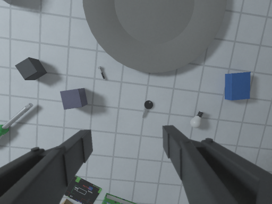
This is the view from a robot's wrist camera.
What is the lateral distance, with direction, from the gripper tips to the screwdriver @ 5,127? left: 24 centimetres
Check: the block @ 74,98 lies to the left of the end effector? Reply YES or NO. YES
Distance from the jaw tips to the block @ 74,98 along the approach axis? 12 centimetres
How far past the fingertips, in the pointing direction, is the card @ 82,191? 15 centimetres
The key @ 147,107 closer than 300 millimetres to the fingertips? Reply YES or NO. YES
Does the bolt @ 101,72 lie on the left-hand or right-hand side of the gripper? left
